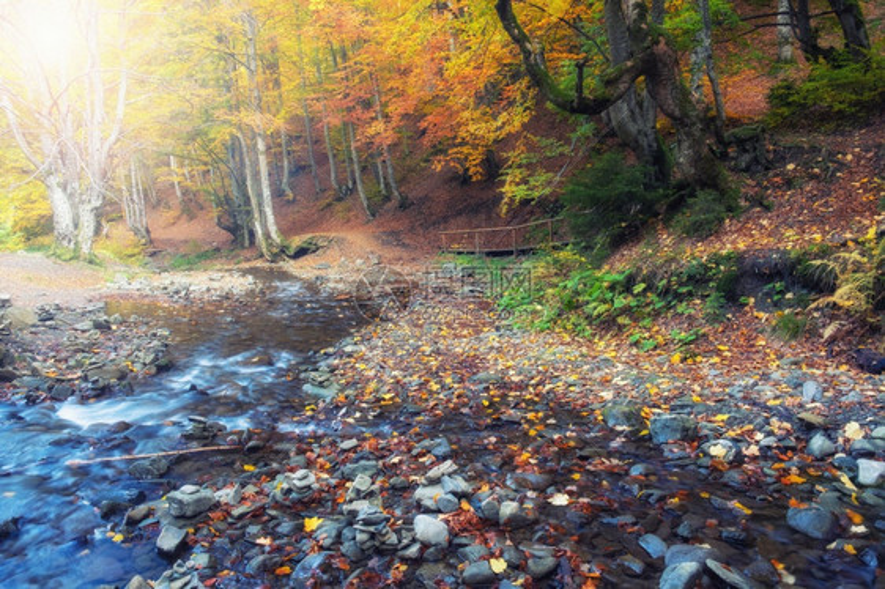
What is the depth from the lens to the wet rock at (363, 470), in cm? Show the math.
Opposite edges: (342, 472), (379, 467)
Real size parallel to the image plane ≈ 34.6 cm
Size in pixels = √((379 - 342)² + (472 - 467)²) = 37 px
Focal length ≈ 450 px
Depth = focal length × real size / size in pixels = 450 × 34.6 / 37 = 420.8 cm
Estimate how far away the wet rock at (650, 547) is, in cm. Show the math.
Opposite edges: (642, 534), (664, 556)
Real size parallel to the image plane ≈ 19.7 cm
Size in pixels = √((664 - 642)² + (556 - 534)²) = 31 px
Depth = focal length × real size / size in pixels = 450 × 19.7 / 31 = 286.0 cm
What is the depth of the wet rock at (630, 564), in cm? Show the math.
Opposite edges: (618, 557), (643, 572)
Real size parallel to the image plane ≈ 18.1 cm
Size in pixels = √((643 - 618)² + (572 - 557)²) = 29 px
Depth = focal length × real size / size in pixels = 450 × 18.1 / 29 = 280.9 cm
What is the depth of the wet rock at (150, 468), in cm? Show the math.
Opposite edges: (128, 470), (170, 467)
Real size parallel to the image plane ≈ 41.8 cm
Size in pixels = √((170 - 128)² + (470 - 467)²) = 42 px
Depth = focal length × real size / size in pixels = 450 × 41.8 / 42 = 447.9 cm
